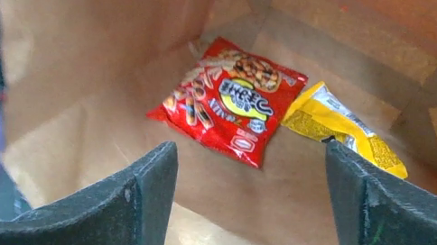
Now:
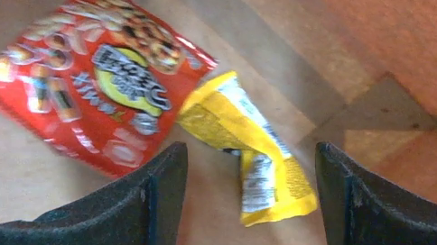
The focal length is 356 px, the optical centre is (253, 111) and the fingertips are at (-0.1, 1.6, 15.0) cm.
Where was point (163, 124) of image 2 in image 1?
[269, 125]
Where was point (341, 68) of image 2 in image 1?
[406, 57]
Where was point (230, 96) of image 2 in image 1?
[320, 99]
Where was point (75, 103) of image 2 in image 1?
[212, 116]
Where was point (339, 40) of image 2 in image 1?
[397, 34]
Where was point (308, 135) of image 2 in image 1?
[395, 120]
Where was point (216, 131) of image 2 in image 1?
[311, 125]
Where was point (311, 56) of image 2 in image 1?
[378, 53]
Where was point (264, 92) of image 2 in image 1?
[349, 92]
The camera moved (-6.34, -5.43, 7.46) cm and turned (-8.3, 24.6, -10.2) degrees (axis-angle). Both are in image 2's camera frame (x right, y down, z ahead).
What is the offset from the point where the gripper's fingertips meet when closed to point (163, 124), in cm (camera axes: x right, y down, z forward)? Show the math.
Same point in image 1: (269, 125)
Lens distortion: small
Without the rotation = (269, 125) rotated by (8.3, -24.6, 10.2) degrees = (111, 60)
Shift in y = 60 − 124 = -64 px
Pixels from centre = 60 − 111 = -51 px
Depth = (focal length × move down − pixels from centre × move ahead) / shift = (356 × (-5.43) − (-51) × 7.46) / (-64) = (-1933.08 − (-380.46)) / (-64) = -1552.62 / (-64) = 24.3 cm
Right of the camera = (x − centre x) × depth / focal length = (163 − 253) × 24.3 / 356 = -6.1 cm
Down from the camera = (y − centre y) × depth / focal length = (124 − 111) × 24.3 / 356 = 0.9 cm
From the fingertips = (right, down, depth) − fingertips = (-6.1, 0.9, 24.3) − (-0.1, 1.6, 15.0) = (-6.0, -0.7, 9.3) cm
Is that point where the fingertips would close? no
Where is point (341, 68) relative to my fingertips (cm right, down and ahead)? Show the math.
Same point in image 1: (406, 57)
Lens distortion: small
Without the rotation = (406, 57) rotated by (8.3, -24.6, 10.2) degrees = (258, 23)
Shift in x = 258 − 341 = -83 px
Pixels from centre = 258 − 253 = 5 px
Depth = (focal length × move right − pixels from centre × move ahead) / shift = (356 × (-6.34) − 5 × 7.46) / (-83) = (-2257.04 − 37.3) / (-83) = -2294.34 / (-83) = 27.6 cm
Right of the camera = (x − centre x) × depth / focal length = (341 − 253) × 27.6 / 356 = 6.8 cm
Down from the camera = (y − centre y) × depth / focal length = (68 − 111) × 27.6 / 356 = -3.3 cm
From the fingertips = (right, down, depth) − fingertips = (6.8, -3.3, 27.6) − (-0.1, 1.6, 15.0) = (6.9, -4.9, 12.6) cm
Is that point where the fingertips would close? no
